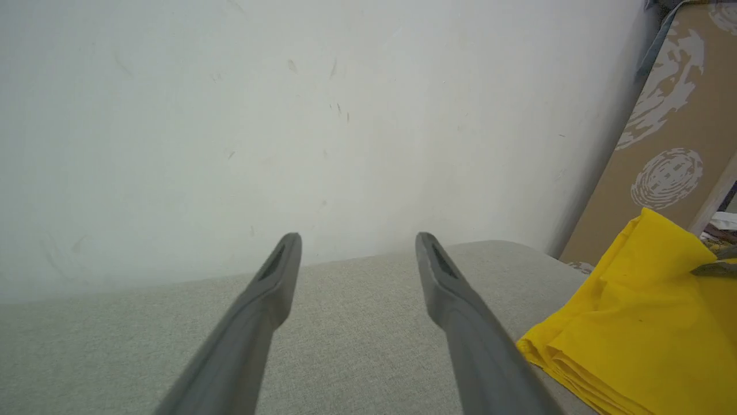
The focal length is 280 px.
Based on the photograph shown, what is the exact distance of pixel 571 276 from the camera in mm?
459

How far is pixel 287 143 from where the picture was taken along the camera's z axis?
0.444m

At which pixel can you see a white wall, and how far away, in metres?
(287, 115), 0.425 metres

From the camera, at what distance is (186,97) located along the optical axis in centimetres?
35.6

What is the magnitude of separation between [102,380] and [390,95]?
1.588 feet

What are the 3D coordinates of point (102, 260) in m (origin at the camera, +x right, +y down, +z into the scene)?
(-0.378, 0.087, 0.399)

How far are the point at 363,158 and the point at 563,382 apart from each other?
15.80 inches

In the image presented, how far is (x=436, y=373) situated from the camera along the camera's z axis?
0.807 ft

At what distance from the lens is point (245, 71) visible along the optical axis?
37.3 cm

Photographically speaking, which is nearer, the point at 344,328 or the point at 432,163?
the point at 344,328

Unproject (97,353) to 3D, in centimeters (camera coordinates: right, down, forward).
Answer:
(-22.3, 12.8, 22.6)

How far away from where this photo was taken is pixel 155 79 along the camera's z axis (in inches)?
13.10

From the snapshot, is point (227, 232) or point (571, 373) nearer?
point (571, 373)

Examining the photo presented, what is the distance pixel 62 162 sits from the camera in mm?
333

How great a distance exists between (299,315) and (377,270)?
135 mm

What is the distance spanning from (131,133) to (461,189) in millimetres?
605

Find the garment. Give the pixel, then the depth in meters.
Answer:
[638,329], 0.243 meters

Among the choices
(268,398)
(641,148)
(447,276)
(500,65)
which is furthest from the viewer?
(641,148)

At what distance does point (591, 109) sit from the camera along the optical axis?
75.1 cm
